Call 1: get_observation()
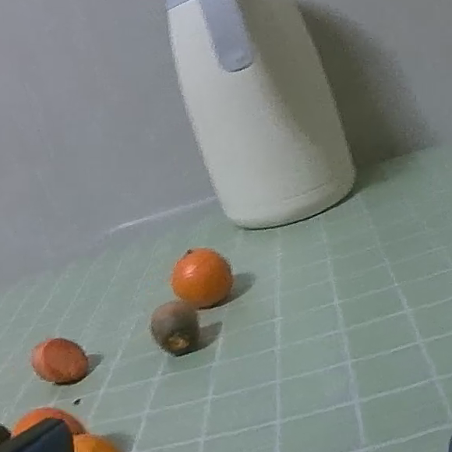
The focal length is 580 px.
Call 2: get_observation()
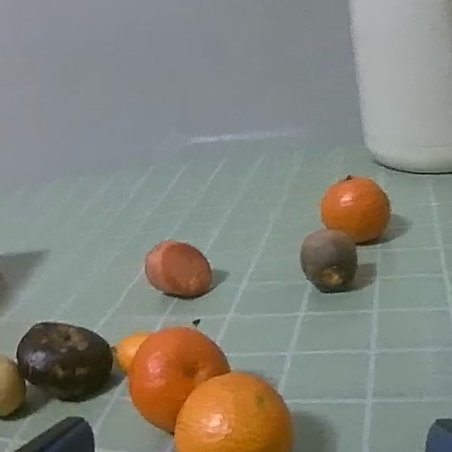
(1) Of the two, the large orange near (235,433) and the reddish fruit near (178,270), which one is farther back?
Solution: The reddish fruit
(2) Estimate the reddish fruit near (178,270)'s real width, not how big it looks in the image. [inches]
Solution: 1.5 in
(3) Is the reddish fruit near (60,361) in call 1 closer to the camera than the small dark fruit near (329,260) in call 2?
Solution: No
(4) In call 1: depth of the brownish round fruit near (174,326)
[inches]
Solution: 13.3 in
